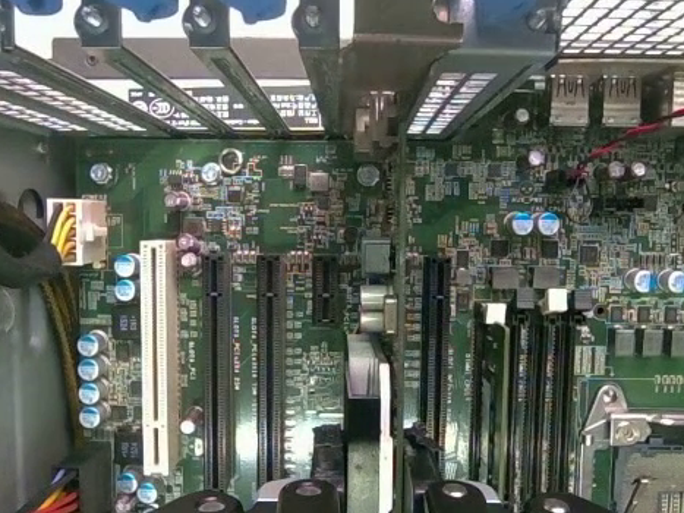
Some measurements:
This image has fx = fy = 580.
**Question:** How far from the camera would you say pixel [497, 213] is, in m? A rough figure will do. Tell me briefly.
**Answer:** The range from the camera to pixel [497, 213] is 0.21 meters.

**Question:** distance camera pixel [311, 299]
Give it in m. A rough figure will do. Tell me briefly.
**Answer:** Seen from the camera, pixel [311, 299] lies at a depth of 0.22 meters.

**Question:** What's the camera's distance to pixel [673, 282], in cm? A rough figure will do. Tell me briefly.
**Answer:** Seen from the camera, pixel [673, 282] lies at a depth of 21 centimeters.

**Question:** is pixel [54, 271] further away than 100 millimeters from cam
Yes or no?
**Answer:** Yes

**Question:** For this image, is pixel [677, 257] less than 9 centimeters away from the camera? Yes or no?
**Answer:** No

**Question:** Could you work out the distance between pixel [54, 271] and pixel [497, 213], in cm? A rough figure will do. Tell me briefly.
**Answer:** A string stretched from pixel [54, 271] to pixel [497, 213] would measure 15 centimeters.

